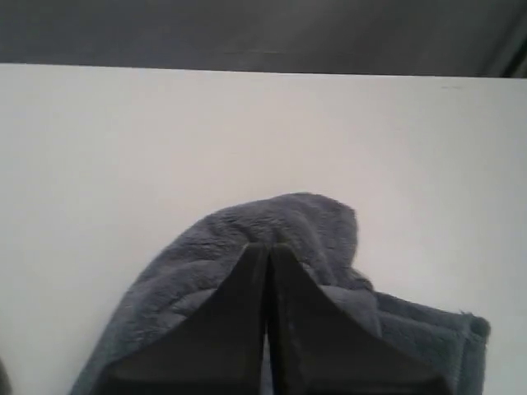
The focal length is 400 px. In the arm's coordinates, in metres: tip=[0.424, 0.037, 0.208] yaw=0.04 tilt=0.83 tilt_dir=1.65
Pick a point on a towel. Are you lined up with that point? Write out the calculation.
Towel: pixel (288, 222)
Going straight down, the gripper lands at: (270, 353)
Offset right in the picture ≈ 0.013 m
Offset up in the picture ≈ 0.078 m
Picture right, in the arm's axes = (cos(yaw), sin(yaw)) = (cos(0.04), sin(0.04)) = (0.999, 0.040)
Picture up, in the arm's axes = (-sin(yaw), cos(yaw)) = (-0.040, 0.999)
Move = offset right * picture right + offset up * picture up = 0.013 * (0.999, 0.040) + 0.078 * (-0.040, 0.999) = (0.010, 0.078) m
Target = tip + move = (0.424, 0.037) + (0.010, 0.078) = (0.434, 0.115) m
Distance to move = sqrt(0.010^2 + 0.078^2) = 0.079 m
Lined up (within 0.02 m)? 0.079 >= 0.02, so no
